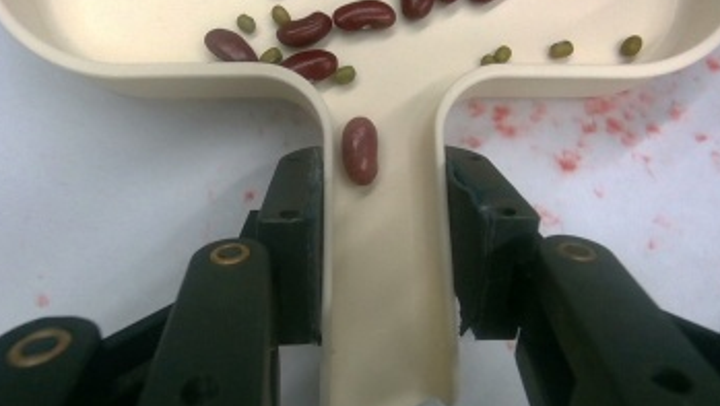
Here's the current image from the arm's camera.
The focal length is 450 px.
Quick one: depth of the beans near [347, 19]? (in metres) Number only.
0.106
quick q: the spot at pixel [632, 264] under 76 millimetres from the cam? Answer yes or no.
no
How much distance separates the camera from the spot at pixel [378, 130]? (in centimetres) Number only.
10.5
